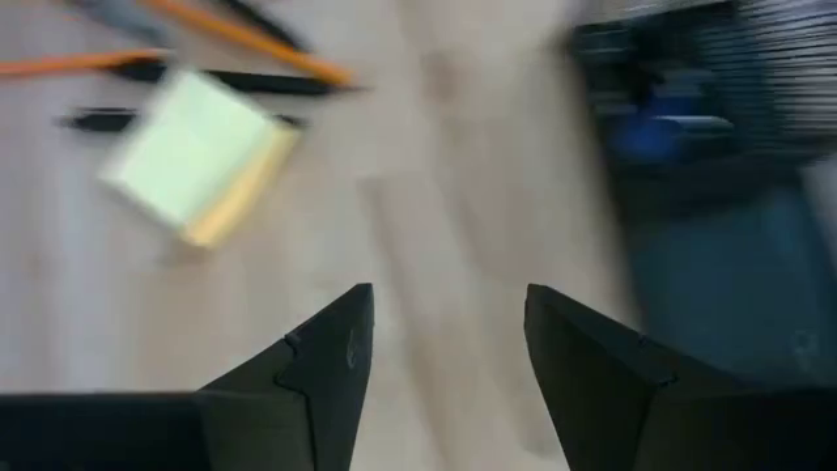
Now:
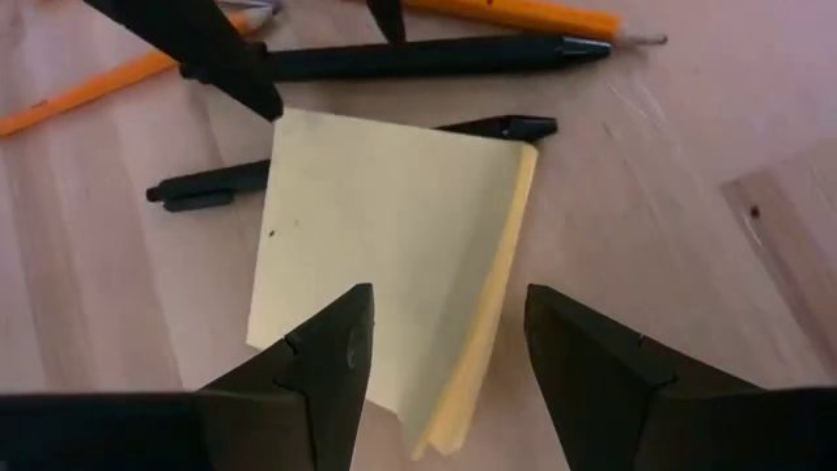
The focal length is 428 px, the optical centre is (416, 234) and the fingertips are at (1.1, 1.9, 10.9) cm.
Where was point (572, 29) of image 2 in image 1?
[329, 80]
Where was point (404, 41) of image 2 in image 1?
[251, 72]
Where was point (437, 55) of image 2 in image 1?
[263, 81]
